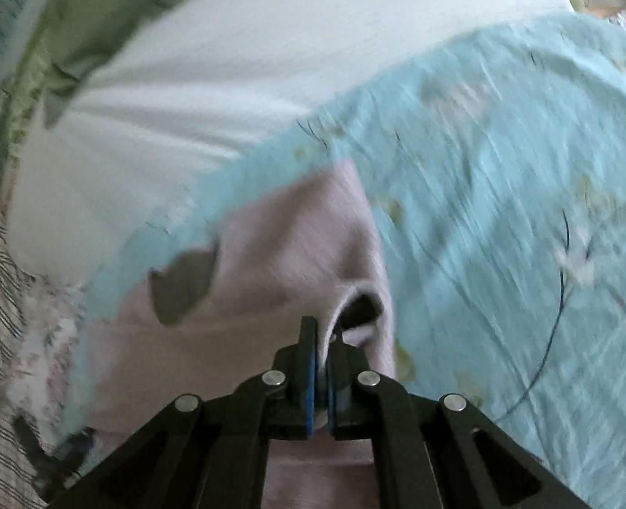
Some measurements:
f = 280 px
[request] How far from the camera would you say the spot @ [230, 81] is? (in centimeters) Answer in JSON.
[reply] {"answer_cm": 29.7}
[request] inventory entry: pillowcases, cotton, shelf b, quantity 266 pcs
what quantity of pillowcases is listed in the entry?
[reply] 266 pcs
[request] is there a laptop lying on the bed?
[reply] no, there's no laptop in view.
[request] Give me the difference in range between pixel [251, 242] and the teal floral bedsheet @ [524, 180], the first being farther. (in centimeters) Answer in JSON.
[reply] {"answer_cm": 10.1}
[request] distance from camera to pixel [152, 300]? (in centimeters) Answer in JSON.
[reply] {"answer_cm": 31.4}
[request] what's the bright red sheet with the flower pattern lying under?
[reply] the flowered sheet is light blue, not red, and it's under the pink cloth.
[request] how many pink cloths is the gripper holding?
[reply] it's holding one pink cloth.
